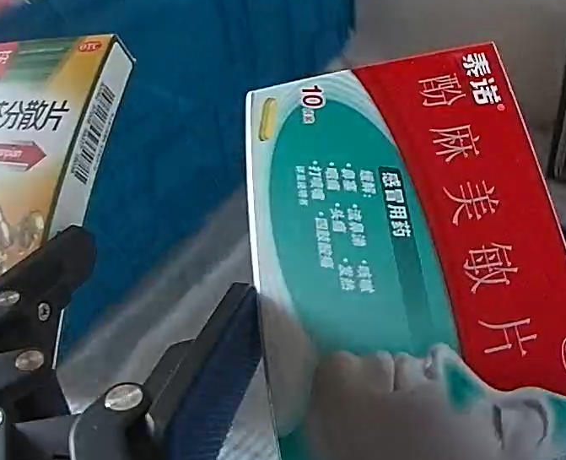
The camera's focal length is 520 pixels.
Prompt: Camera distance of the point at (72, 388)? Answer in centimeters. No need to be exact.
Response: Approximately 44 centimeters.

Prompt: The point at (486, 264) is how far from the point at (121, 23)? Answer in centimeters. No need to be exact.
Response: Approximately 33 centimeters.

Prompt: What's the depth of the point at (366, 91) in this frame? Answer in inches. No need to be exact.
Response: Approximately 5 inches.

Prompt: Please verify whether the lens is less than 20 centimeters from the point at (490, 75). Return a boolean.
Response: True

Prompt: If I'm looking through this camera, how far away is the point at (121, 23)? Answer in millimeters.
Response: Approximately 343 millimeters.

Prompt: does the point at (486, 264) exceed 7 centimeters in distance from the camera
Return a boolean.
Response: True

